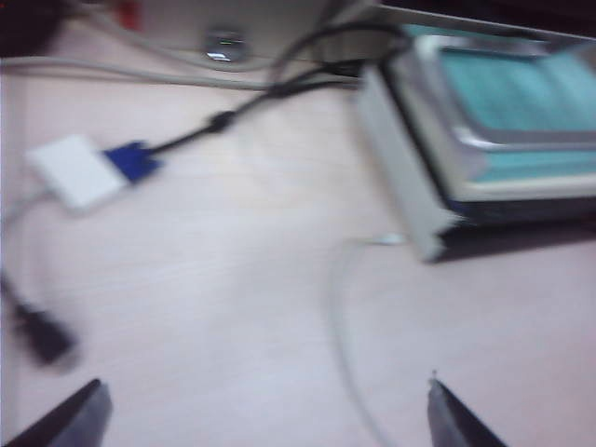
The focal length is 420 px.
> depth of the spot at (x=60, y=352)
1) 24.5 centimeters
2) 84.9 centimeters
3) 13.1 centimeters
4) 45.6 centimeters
1
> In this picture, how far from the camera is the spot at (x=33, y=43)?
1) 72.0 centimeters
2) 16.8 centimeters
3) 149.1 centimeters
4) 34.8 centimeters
4
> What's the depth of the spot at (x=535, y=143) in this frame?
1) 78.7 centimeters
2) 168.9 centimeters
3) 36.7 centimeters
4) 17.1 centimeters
3
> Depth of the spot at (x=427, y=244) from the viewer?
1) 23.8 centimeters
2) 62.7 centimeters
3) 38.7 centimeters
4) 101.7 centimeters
3
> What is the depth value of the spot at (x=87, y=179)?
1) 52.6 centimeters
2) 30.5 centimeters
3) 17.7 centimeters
2
